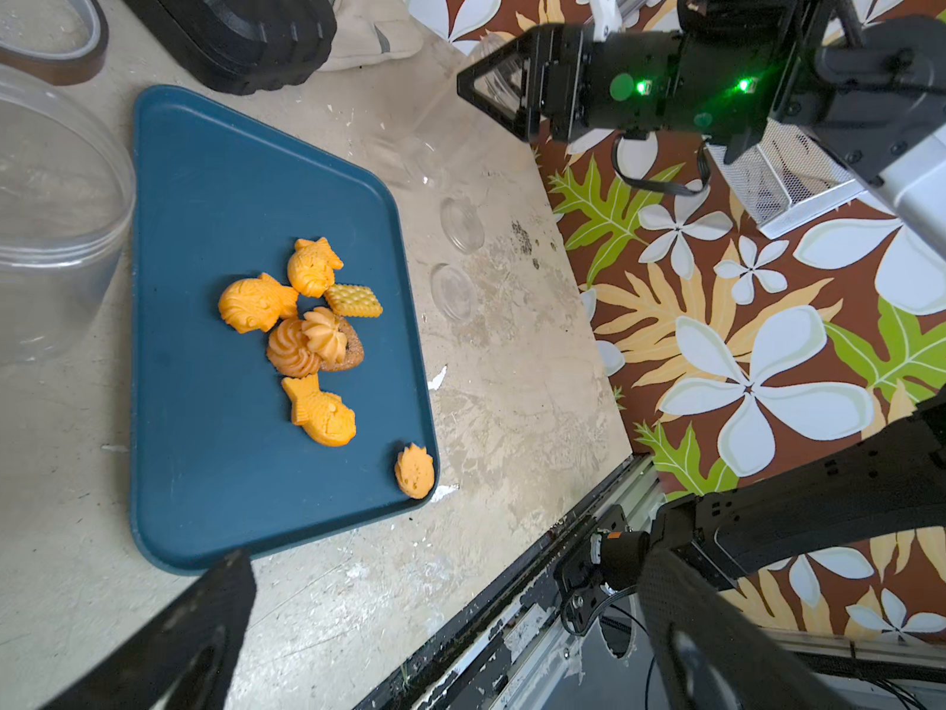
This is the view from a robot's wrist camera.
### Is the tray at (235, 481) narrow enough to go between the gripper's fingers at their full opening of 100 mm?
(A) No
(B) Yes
A

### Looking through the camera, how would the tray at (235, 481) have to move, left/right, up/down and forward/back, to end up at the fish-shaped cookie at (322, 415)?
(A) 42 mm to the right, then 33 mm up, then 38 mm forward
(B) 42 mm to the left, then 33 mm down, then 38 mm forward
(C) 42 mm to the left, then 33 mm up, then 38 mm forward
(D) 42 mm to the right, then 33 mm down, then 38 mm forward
A

